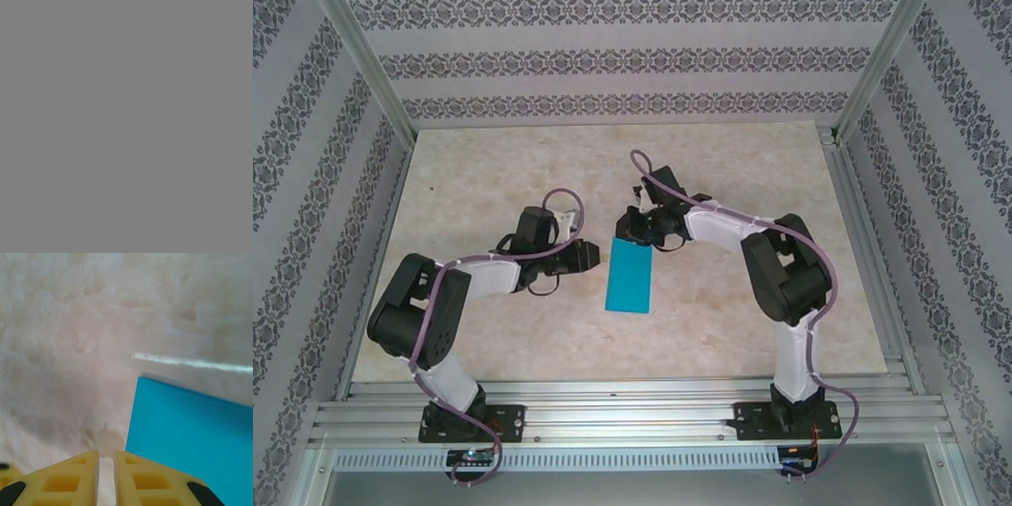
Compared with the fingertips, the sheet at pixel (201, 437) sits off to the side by 2 inches to the right.
